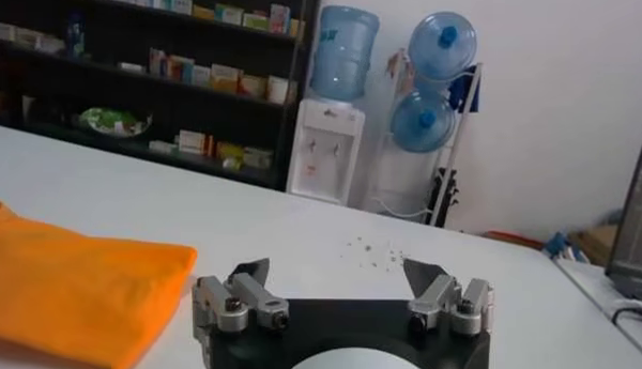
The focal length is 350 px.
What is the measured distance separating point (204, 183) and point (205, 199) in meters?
0.076

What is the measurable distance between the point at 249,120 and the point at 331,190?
651mm

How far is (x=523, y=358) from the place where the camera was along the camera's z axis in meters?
0.375

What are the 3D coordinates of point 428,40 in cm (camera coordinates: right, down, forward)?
(43.2, -58.0, 140.0)

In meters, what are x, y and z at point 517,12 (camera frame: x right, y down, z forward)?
(0.946, -0.830, 1.671)

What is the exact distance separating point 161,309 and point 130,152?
6.338 feet

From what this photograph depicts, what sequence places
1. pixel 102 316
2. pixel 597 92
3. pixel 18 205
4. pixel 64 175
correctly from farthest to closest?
1. pixel 597 92
2. pixel 64 175
3. pixel 18 205
4. pixel 102 316

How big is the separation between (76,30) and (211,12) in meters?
0.701

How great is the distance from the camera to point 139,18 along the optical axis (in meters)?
1.882

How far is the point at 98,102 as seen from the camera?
80.28 inches

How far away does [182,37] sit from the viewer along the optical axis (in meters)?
1.880

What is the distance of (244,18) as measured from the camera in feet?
5.543

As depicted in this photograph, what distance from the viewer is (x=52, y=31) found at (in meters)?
1.950

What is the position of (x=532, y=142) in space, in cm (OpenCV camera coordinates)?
(112.4, -22.2, 185.2)

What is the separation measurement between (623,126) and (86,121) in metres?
2.791

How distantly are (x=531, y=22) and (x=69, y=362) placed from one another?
207.4 cm

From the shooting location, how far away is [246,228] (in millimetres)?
535

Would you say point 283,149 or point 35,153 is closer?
point 35,153

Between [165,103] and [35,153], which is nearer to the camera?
[35,153]

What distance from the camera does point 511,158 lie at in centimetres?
188.9

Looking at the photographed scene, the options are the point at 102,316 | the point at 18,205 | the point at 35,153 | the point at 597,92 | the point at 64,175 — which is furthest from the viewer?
the point at 597,92

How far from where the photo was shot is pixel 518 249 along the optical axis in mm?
653

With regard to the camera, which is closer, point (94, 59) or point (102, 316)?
point (102, 316)
